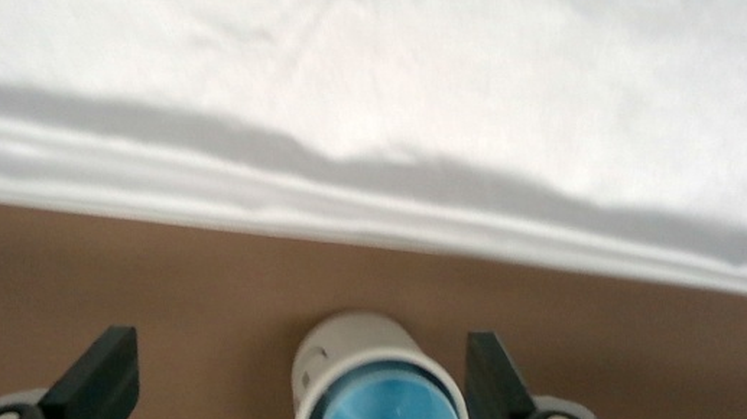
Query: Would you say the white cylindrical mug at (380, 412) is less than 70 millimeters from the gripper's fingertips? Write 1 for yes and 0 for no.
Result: 0
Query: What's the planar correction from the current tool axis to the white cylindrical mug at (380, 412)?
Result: right by 32 millimeters / down by 89 millimeters
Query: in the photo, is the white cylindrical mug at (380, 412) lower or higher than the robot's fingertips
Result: lower
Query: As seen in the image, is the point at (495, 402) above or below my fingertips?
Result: below
